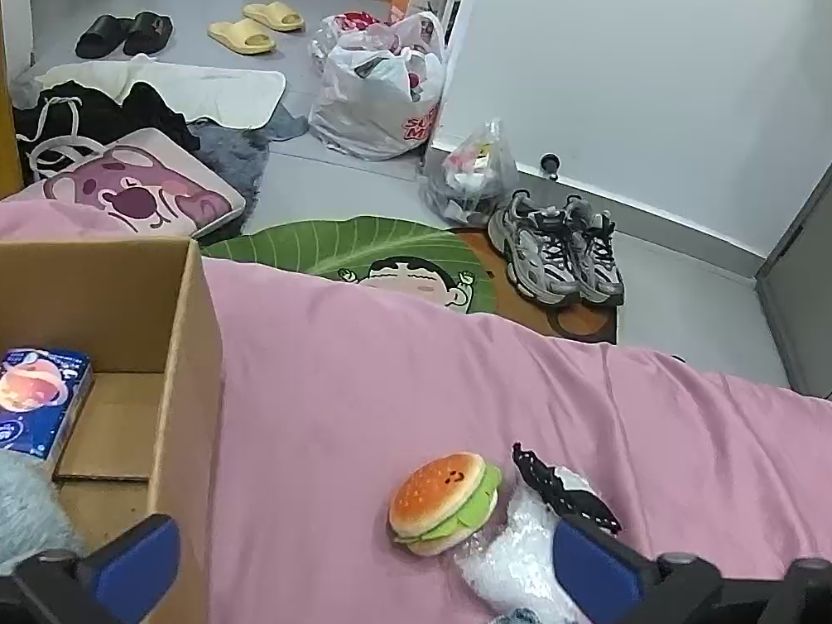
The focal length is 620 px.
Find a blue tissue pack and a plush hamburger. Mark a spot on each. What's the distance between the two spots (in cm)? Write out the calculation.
Blue tissue pack: pixel (26, 410), depth ≈ 27.3 cm
Plush hamburger: pixel (444, 501), depth ≈ 28.1 cm
Offset in the image plane ≈ 20.9 cm
Depth offset = 28.1 - 27.3 = 0.8 cm
Total distance = sqrt(offset in the image plane^2 + depth offset^2) = sqrt(20.9^2 + 0.8^2) = 20.9 cm
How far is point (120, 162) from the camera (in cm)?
99.6
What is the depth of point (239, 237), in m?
1.078
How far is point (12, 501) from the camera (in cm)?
19.8
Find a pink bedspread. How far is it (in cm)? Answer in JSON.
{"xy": [348, 385], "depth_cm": 35.5}
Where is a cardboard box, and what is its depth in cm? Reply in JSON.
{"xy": [132, 303], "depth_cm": 28.8}
